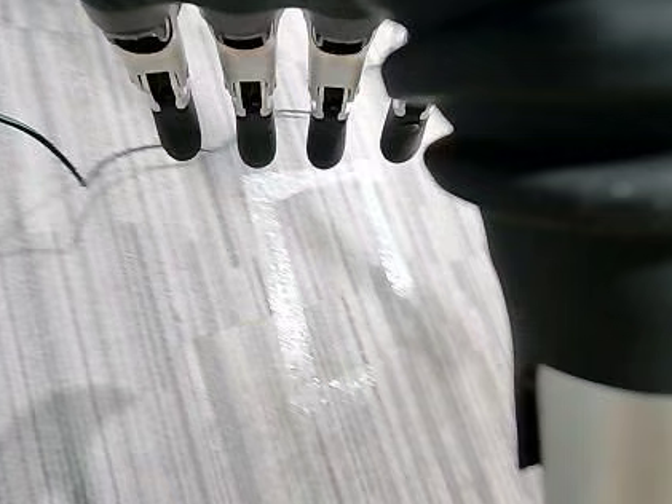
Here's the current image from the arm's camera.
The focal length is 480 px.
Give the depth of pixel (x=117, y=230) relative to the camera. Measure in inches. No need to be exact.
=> 22 inches
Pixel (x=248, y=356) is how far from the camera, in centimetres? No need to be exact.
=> 62 centimetres
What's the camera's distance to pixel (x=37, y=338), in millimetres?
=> 480 millimetres
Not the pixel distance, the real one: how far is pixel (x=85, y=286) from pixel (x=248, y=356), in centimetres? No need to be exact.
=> 22 centimetres
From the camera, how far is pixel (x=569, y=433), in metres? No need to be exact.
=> 0.06 metres
